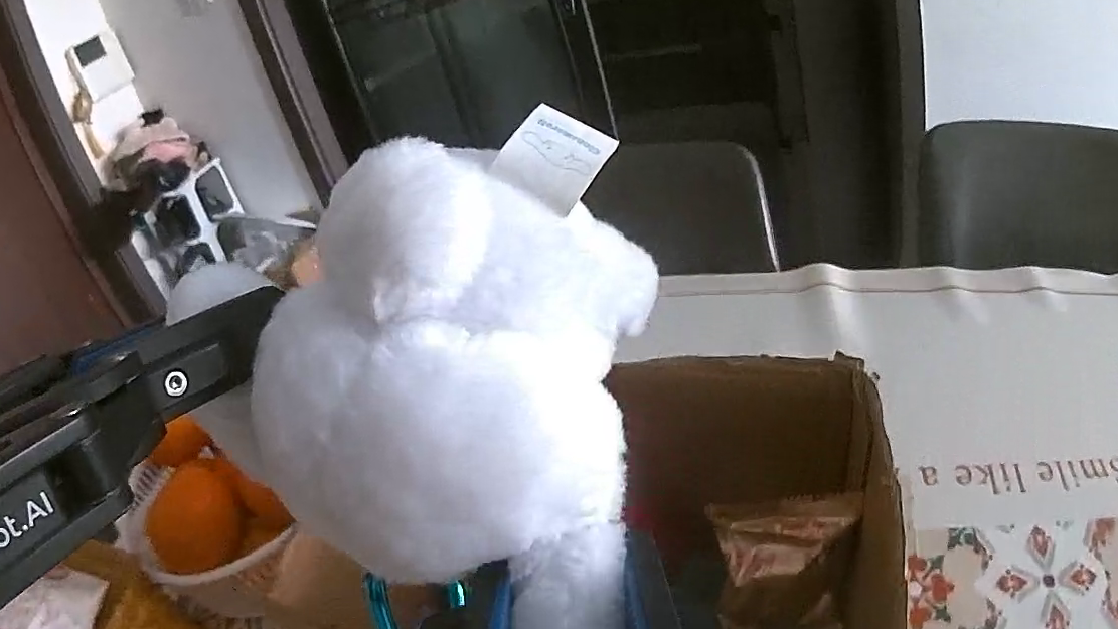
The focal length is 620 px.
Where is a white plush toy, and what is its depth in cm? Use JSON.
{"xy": [434, 416], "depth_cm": 10.2}
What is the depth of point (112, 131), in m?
1.396
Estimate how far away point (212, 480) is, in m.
0.354
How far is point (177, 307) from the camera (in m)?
0.125
